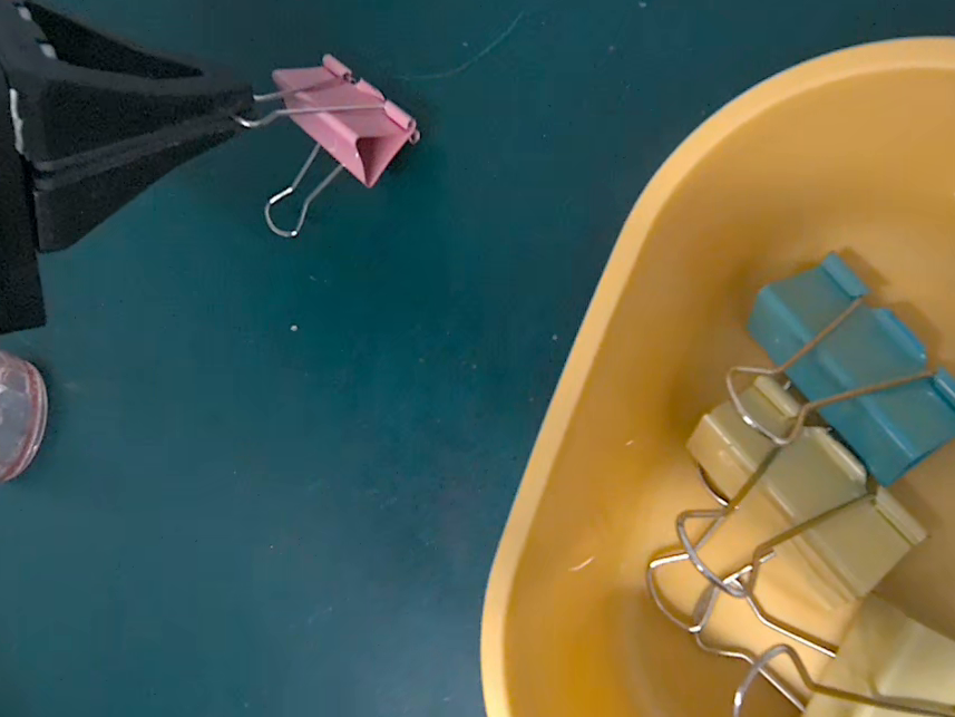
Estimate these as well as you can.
**If a flash went off at the camera, which object would its light reach last, the blue clip at 905,422 or the large pink clip at 340,110?**
the large pink clip

**To push the large pink clip at 340,110 closer to the blue clip at 905,422, which way in the camera image should the gripper shove it, left or right?**
right

**To make the blue clip at 905,422 bump the large pink clip at 340,110 by a sideways shove, should the shove go rightward or leftward, as the camera sees it?**
leftward

**Would the blue clip at 905,422 need a longer hook than the large pink clip at 340,110 to pull it in to the camera?**
no

